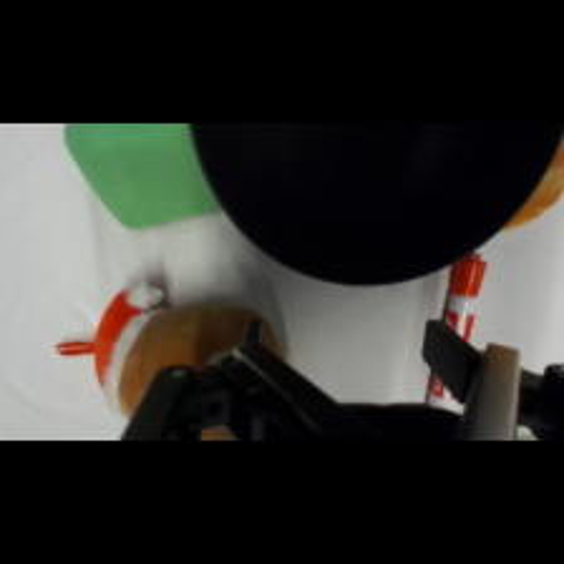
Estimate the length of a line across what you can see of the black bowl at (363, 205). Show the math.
Actual size ≈ 15.6 cm
Edge pixels: (222, 203), (524, 203)
Size in the image = 524 − 222 = 302 px
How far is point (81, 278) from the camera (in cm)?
22.6
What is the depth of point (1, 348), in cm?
23.9
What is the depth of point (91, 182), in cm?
17.9
